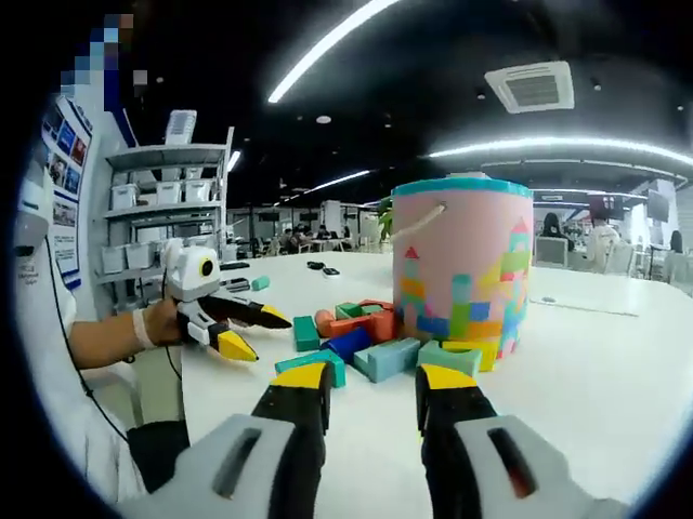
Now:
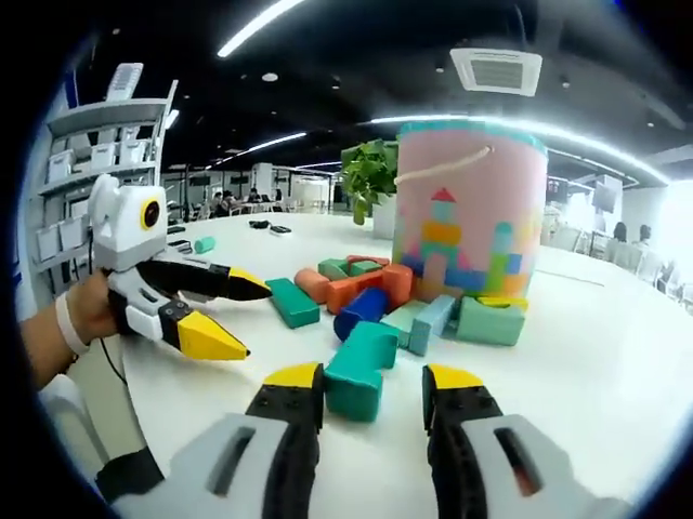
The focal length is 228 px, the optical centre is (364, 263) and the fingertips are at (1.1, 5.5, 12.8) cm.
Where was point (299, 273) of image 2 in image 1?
[318, 312]
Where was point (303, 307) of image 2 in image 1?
[307, 337]
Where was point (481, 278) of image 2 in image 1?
[446, 324]
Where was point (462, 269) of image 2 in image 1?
[429, 317]
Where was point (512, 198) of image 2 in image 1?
[471, 250]
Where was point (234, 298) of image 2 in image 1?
[265, 326]
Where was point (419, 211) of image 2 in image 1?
[399, 266]
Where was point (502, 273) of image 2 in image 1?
[466, 320]
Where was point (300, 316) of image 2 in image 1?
[303, 343]
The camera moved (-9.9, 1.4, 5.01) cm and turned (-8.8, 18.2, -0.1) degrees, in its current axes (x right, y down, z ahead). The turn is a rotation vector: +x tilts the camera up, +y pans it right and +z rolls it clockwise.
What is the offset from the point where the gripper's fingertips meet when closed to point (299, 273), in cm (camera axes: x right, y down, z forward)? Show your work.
Same point in image 1: (318, 312)
Lens distortion: small
Corrected for the turn = (318, 312) rotated by (8.8, -18.2, 0.1) degrees = (236, 280)
Disparity in x = 236 - 299 = -63 px
Pixels from centre = 236 - 364 = -128 px
Depth = (focal length × move right - pixels from centre × move ahead) / disparity = (228 × (-9.9) - (-128) × 5.01) / (-63) = (-2257.2 - (-641.28)) / (-63) = -1615.92 / (-63) = 25.6 cm
Right of the camera ≈ -7.5 cm
Down from the camera ≈ 1.1 cm
From the fingertips = (right, down, depth) - fingertips = (-7.5, 1.1, 25.6) - (1.1, 5.5, 12.8) = (-8.6, -4.4, 12.8) cm
Between the fingers? no
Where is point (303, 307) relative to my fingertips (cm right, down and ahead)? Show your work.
Same point in image 1: (307, 337)
Lens distortion: small
Corrected for the turn = (307, 337) rotated by (8.8, -18.2, 0.1) degrees = (224, 307)
Disparity in x = 224 - 303 = -79 px
Pixels from centre = 224 - 364 = -140 px
Depth = (focal length × move right - pixels from centre × move ahead) / disparity = (228 × (-9.9) - (-140) × 5.01) / (-79) = (-2257.2 - (-701.4)) / (-79) = -1555.8 / (-79) = 19.7 cm
Right of the camera ≈ -5.4 cm
Down from the camera ≈ 4.0 cm
From the fingertips = (right, down, depth) - fingertips = (-5.4, 4.0, 19.7) - (1.1, 5.5, 12.8) = (-6.5, -1.5, 6.9) cm
Between the fingers? no
